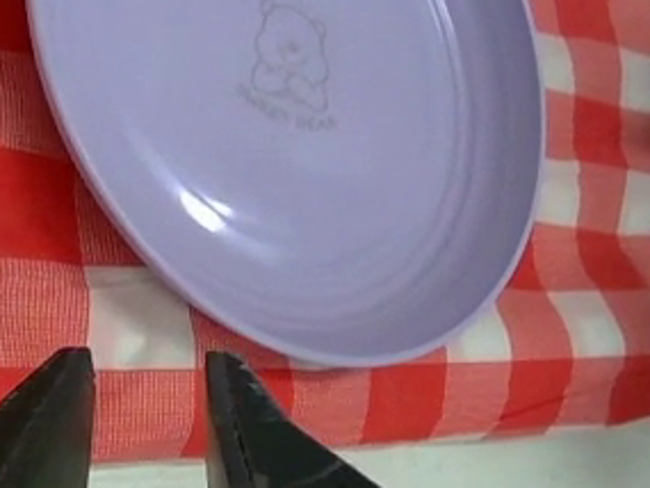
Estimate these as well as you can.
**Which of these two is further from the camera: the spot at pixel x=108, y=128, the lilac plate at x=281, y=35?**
lilac plate at x=281, y=35

